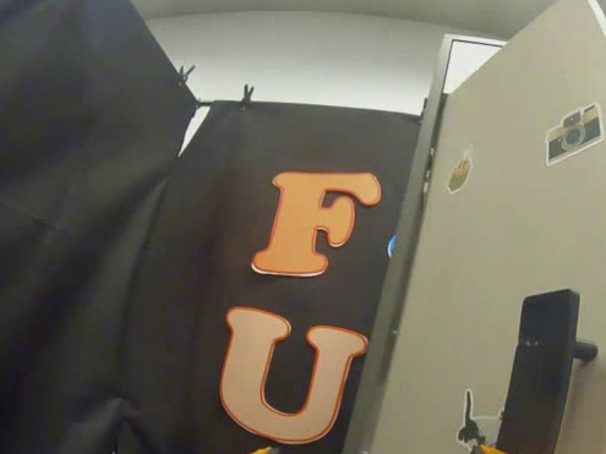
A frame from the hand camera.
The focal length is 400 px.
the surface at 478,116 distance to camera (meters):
0.335
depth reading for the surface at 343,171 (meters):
0.968
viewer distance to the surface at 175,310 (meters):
0.850
